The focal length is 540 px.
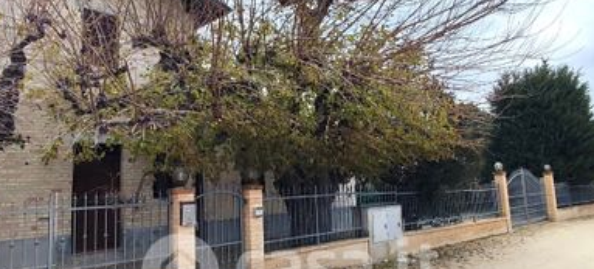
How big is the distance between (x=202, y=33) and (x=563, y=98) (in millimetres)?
17822

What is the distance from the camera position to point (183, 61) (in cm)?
684

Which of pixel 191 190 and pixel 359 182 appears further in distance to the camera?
pixel 359 182

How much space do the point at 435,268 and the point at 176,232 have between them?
15.8 ft

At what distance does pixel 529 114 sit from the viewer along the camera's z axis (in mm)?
20968

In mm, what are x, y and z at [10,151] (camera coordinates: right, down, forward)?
(-5454, 321, 10230)

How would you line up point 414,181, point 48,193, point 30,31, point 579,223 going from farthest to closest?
point 579,223
point 414,181
point 48,193
point 30,31

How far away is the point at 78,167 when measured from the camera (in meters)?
11.4

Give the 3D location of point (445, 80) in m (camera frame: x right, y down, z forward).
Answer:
(2.23, -0.82, 8.11)

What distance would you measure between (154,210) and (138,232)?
1.22ft

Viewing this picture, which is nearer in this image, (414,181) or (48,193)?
(48,193)

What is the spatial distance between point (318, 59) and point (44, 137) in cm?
617

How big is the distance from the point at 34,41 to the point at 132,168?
18.2ft

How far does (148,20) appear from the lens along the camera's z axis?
6.70 meters

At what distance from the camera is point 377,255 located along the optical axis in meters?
10.2

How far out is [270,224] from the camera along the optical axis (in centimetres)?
916

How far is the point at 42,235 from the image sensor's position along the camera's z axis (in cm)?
952

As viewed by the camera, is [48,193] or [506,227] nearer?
[48,193]

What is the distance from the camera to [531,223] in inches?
675

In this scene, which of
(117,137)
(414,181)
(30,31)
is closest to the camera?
(30,31)

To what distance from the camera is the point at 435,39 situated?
7526 mm

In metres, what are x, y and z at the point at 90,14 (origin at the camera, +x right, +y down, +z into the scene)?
(-2.67, -1.55, 6.93)

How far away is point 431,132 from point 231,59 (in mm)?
3974
